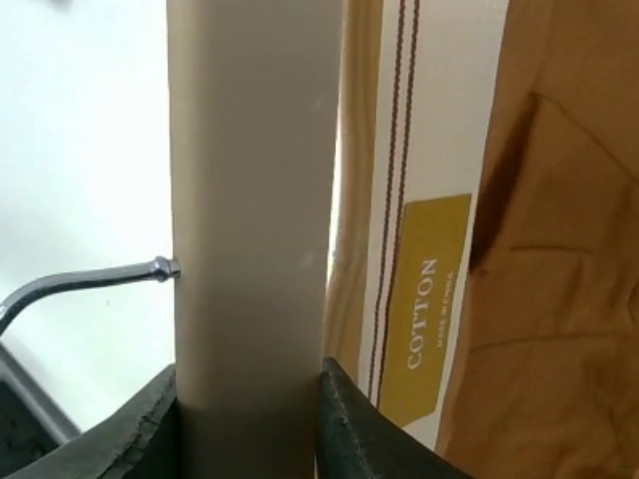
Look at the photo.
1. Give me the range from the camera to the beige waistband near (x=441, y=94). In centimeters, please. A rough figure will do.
It's 16 cm away.
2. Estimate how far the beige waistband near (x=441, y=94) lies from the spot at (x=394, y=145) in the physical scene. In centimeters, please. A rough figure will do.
approx 2 cm
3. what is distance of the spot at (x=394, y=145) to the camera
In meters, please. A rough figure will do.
Roughly 0.15 m.
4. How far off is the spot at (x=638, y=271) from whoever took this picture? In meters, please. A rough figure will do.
It's 0.23 m away.
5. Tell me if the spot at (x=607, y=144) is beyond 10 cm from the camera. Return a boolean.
true
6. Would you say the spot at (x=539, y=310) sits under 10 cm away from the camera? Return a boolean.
false
